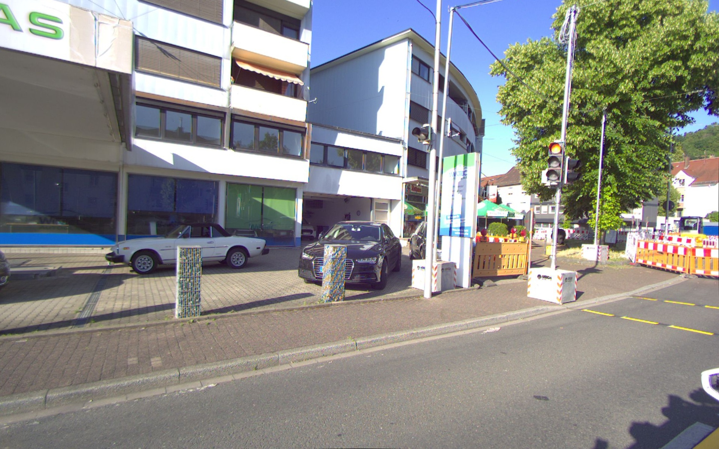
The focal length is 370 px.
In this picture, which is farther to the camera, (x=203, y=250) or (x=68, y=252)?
(x=68, y=252)

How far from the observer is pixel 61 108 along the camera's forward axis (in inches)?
378

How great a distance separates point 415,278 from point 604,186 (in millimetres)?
13058

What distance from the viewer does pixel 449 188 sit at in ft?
29.4

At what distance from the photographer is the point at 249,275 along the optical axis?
8934 mm

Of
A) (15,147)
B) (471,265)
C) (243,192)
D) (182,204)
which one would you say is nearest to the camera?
(471,265)

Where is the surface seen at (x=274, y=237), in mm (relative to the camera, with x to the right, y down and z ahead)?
(-4199, 455, 17683)

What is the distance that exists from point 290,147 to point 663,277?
1590 cm

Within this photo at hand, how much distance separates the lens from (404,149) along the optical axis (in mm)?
21544

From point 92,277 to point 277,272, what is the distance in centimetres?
410

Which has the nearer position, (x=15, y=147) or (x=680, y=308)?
(x=680, y=308)

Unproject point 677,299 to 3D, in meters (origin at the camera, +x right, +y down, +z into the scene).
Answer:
(6.97, 1.53, 8.14)

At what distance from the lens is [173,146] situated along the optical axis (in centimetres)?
1460

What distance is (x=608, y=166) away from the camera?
16.5 m

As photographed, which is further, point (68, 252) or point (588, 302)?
point (68, 252)

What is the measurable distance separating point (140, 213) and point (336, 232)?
30.5 ft

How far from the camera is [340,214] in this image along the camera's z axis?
82.1ft

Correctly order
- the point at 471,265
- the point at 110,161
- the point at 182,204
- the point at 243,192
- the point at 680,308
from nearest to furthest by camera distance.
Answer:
the point at 680,308 → the point at 471,265 → the point at 110,161 → the point at 182,204 → the point at 243,192

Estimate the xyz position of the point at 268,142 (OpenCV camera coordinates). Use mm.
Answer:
(-5636, -4894, 22104)

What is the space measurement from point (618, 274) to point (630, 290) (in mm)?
2565

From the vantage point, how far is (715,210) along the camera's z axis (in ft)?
214

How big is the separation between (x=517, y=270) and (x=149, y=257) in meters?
10.0

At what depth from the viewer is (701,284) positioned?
10.4 m
